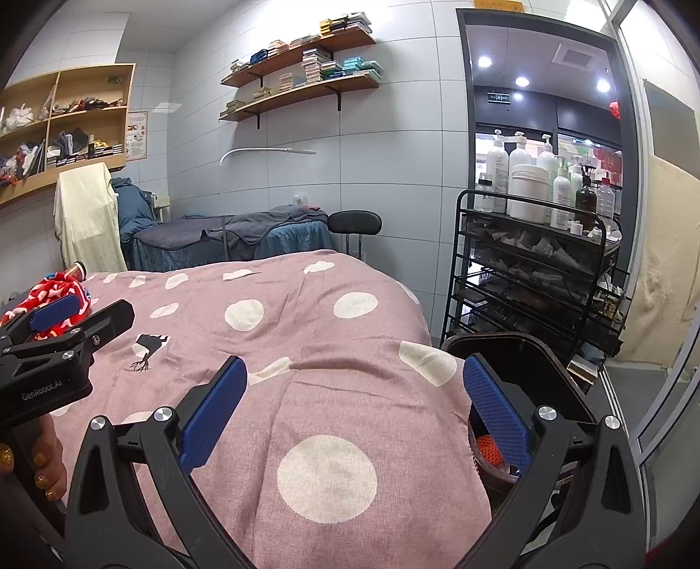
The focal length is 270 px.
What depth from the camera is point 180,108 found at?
1981 millimetres

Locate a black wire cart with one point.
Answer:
[534,272]

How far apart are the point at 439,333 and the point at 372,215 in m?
0.79

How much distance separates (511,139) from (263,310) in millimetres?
858

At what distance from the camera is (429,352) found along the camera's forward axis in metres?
0.28

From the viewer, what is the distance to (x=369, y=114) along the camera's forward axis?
4.214ft

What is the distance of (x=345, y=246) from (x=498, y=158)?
983 mm

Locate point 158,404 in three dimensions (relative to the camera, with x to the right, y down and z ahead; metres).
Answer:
(-0.198, 0.123, 0.196)

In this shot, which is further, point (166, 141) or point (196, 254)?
point (166, 141)

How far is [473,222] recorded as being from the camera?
76.0cm

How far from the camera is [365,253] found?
1.59m

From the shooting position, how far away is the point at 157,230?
67.20 inches

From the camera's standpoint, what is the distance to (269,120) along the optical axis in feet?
5.16

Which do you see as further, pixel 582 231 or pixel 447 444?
pixel 582 231

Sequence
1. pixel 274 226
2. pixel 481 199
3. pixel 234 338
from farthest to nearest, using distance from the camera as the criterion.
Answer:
pixel 274 226, pixel 481 199, pixel 234 338

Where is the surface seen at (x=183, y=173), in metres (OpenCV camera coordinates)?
(-1.781, -1.132, 2.215)

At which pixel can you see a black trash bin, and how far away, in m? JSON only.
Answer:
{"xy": [521, 350], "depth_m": 0.421}

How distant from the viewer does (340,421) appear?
19.5 cm

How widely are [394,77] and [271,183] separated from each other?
1.09 m
